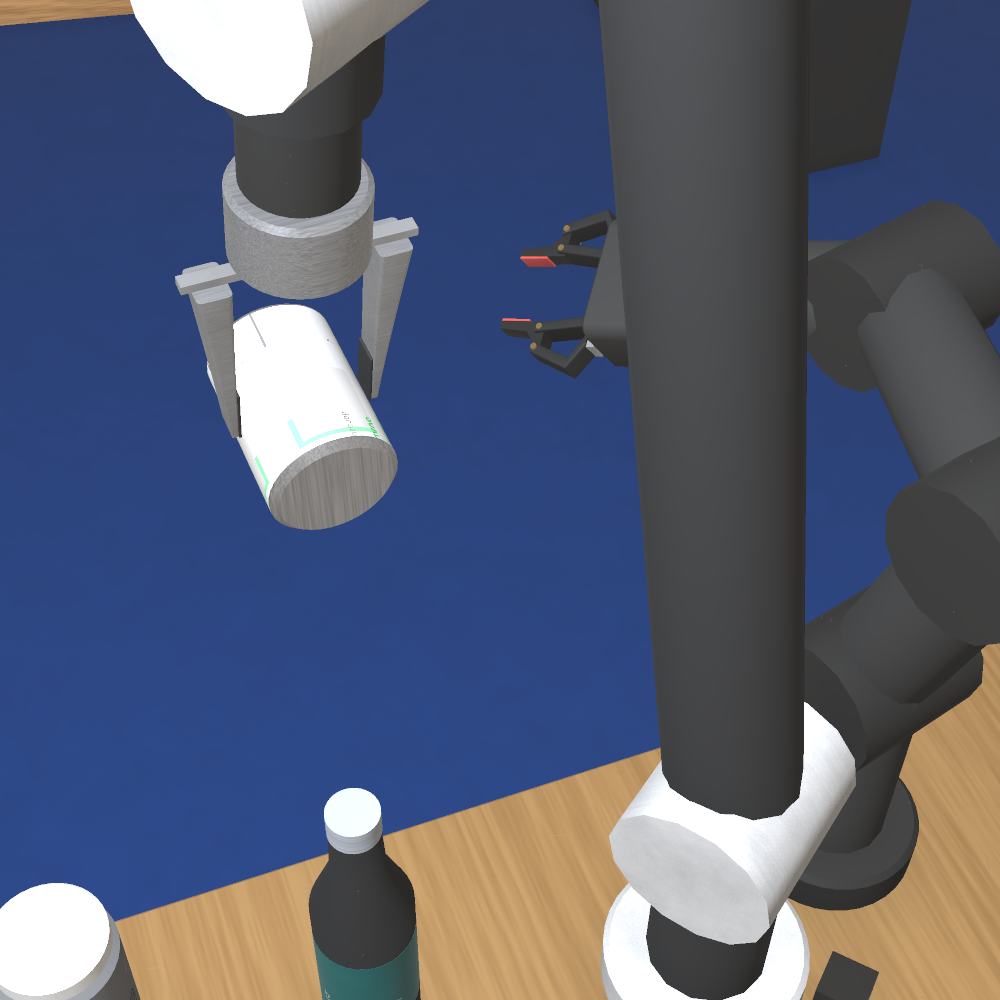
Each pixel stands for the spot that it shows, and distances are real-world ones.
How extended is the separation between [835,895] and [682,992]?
0.423ft

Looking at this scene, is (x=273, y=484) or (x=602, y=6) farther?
(x=273, y=484)

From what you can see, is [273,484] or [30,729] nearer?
[273,484]

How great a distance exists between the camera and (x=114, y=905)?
1.907 m

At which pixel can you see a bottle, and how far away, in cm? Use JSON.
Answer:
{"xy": [363, 909], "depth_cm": 91.1}

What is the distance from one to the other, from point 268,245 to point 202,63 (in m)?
0.111

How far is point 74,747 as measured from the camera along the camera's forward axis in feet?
6.734

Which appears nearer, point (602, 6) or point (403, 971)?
point (602, 6)

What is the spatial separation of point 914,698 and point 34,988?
1.671ft

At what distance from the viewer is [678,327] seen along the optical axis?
0.663m

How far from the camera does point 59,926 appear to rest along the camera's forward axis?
919 mm

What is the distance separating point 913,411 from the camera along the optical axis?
0.890m

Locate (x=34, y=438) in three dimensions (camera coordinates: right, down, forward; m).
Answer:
(-0.673, -0.089, 2.414)

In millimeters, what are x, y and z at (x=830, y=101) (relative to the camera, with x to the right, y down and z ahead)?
(546, -658, 2759)

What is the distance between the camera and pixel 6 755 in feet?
6.705

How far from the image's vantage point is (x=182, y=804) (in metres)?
1.998

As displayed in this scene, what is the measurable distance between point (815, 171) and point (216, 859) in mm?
1598

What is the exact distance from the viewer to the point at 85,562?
2.255 meters
